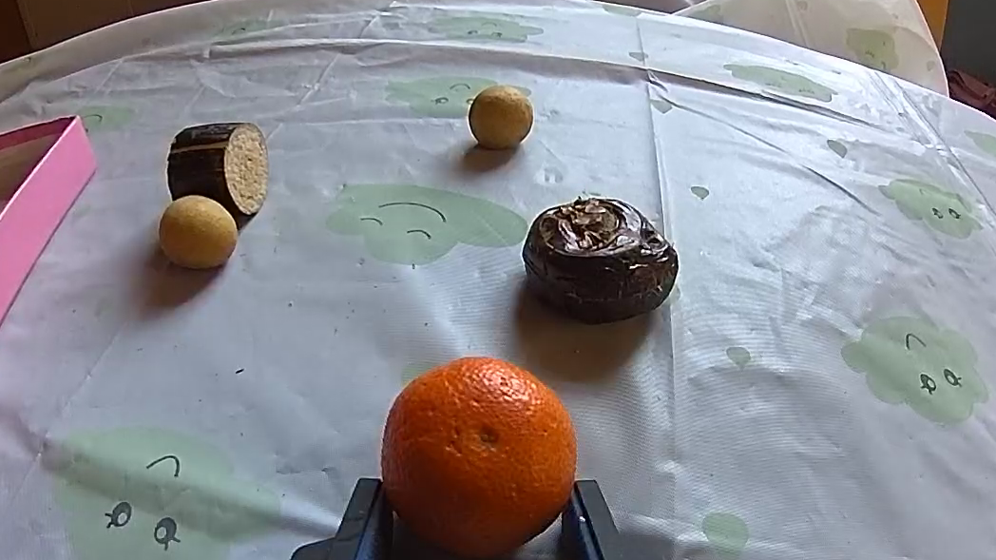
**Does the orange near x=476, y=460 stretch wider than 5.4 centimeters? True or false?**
false

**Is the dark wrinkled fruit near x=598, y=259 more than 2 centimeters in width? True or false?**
true

